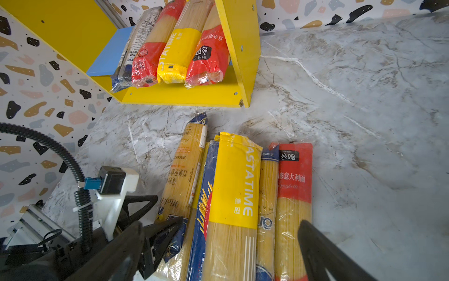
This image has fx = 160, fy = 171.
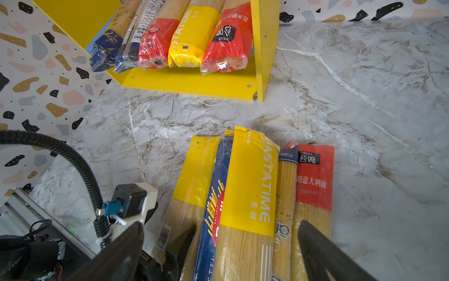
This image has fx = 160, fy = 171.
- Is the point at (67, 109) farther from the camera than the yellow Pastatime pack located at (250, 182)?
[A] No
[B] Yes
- [B]
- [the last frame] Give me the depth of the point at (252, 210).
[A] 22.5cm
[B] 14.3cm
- [A]
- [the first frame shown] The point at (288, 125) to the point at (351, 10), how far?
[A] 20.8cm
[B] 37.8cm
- [B]
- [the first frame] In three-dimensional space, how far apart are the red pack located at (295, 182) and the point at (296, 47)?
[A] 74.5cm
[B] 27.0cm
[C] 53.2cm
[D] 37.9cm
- [D]
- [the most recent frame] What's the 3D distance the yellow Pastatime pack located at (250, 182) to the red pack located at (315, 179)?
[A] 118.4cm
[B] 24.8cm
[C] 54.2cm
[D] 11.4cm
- [D]
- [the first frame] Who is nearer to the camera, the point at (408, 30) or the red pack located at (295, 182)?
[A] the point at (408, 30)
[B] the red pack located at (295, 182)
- [B]
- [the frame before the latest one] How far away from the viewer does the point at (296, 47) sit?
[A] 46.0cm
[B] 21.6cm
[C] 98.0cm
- [A]
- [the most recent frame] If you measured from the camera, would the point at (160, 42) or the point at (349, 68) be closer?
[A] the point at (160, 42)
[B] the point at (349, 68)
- [A]
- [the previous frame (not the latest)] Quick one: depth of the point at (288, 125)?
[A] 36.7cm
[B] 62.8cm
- [A]
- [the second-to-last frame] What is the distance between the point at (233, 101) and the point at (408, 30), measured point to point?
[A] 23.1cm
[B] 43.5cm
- [B]
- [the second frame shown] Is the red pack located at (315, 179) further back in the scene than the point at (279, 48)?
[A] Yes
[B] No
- [B]
